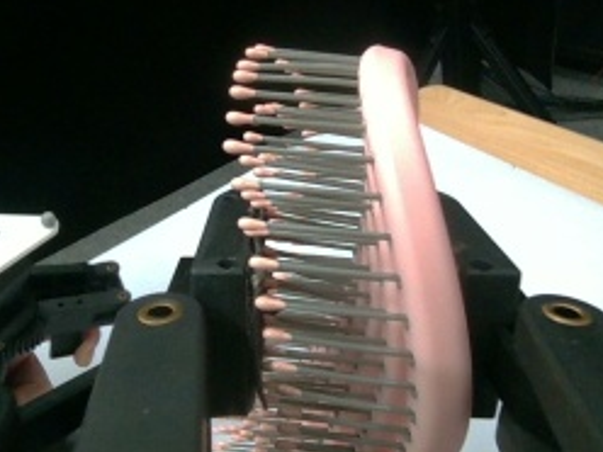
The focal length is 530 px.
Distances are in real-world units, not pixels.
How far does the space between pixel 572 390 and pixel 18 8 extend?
1.14 metres

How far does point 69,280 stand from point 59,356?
41 mm

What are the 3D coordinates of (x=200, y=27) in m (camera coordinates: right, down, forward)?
(-0.229, -0.449, 1.168)

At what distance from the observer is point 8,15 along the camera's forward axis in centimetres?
95.3

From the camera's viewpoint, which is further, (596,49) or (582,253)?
(596,49)

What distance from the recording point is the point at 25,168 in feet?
3.70

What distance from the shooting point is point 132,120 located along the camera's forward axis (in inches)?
47.35

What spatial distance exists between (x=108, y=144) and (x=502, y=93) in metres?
1.12

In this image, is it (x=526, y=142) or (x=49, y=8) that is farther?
(x=49, y=8)

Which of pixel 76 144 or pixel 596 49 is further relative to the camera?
pixel 596 49

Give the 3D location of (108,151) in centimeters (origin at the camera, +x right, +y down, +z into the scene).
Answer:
(-45.4, -17.4, 121.4)

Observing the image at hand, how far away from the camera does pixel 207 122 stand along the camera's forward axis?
130.9 cm

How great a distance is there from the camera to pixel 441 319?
0.07 m

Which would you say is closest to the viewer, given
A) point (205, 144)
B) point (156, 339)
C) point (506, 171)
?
point (156, 339)

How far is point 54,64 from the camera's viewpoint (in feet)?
3.42

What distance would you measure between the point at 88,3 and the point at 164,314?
1.13 meters

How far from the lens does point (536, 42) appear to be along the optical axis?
141.7 centimetres

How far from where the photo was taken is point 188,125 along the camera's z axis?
128.8cm

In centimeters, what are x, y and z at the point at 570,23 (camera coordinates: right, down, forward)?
(73.3, -55.6, 144.4)

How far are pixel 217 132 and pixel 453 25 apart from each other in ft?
2.32

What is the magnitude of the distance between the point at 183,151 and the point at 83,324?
1.08 meters

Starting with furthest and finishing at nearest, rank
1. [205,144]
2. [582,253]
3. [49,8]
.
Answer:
[205,144], [49,8], [582,253]

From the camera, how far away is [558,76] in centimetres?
162.1
